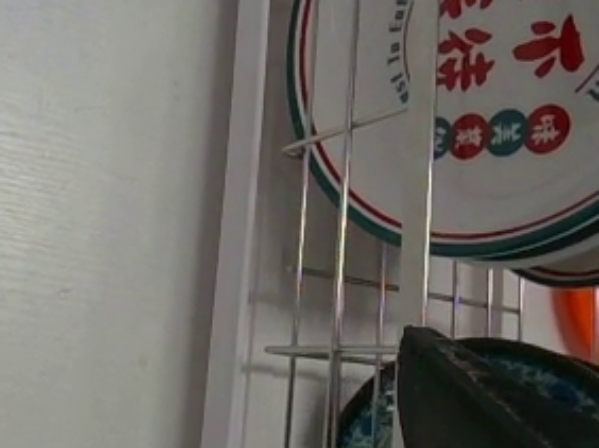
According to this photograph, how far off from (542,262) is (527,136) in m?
0.047

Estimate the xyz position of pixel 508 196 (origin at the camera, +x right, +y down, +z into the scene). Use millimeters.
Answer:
(76, -10, 319)

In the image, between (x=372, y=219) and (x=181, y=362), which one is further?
(x=181, y=362)

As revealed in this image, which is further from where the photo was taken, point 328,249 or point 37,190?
point 328,249

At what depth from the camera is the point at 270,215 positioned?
0.405 metres

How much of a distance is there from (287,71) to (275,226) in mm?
74

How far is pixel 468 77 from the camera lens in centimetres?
34.7

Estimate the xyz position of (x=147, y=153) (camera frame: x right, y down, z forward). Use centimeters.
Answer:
(-7.1, -3.3, 38.5)

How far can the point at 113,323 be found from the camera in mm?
363

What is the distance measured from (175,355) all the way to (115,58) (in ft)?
0.459

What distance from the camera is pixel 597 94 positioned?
307 mm

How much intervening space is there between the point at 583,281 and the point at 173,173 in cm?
18.3

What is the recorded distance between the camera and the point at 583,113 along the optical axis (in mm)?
310

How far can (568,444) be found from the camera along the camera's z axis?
0.307 feet

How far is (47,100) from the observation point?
355 mm

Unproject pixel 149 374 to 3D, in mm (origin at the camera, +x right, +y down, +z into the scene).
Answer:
(-68, 68, 372)

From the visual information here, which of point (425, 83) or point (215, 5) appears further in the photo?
point (215, 5)

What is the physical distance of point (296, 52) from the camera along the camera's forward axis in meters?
0.384

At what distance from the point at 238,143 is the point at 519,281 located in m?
0.238

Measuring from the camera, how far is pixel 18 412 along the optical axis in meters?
0.330

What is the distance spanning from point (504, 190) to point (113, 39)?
0.610 feet

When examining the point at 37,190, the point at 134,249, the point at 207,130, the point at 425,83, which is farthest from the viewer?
the point at 207,130

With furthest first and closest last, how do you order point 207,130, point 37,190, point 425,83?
point 207,130
point 37,190
point 425,83
